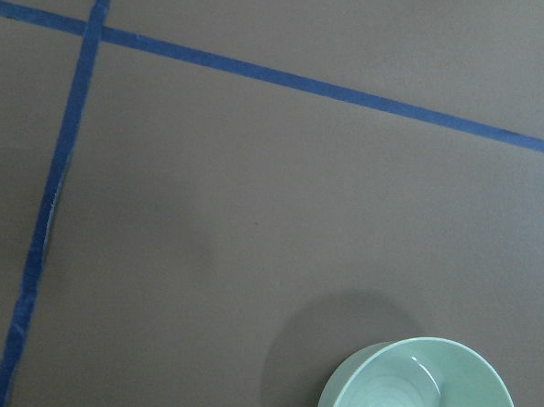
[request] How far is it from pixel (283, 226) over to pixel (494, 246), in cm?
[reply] 15.4 centimeters
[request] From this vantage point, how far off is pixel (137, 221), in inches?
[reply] 9.8 inches
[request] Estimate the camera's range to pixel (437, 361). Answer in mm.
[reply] 258 millimeters
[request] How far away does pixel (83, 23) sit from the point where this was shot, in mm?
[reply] 259 millimeters
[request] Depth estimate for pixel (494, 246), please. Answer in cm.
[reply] 30.2 centimeters
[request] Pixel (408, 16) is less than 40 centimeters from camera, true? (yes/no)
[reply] yes
